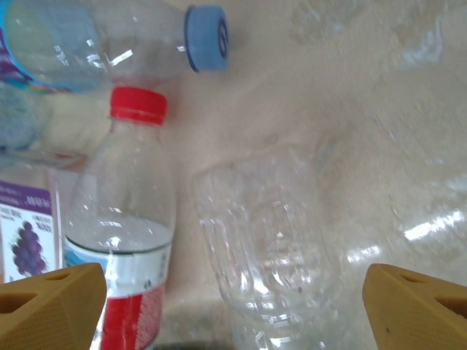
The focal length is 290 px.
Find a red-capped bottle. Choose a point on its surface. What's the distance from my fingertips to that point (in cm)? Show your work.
Where the fingertips would meet: at (233, 276), depth ≈ 9.4 cm
Red-capped bottle: at (124, 219), depth ≈ 16.0 cm
Forward = object depth - fingertip depth = 16.0 - 9.4 = 6.6 cm
Right of the fingertips ≈ -6.1 cm
Down from the fingertips ≈ -0.8 cm
Distance = sqrt(forward^2 + right^2 + down^2) = sqrt(6.6^2 + (-6.1)^2 + (-0.8)^2) = 9.0 cm
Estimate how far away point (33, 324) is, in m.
0.063
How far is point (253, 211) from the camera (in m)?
0.184
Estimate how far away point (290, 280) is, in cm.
18.4
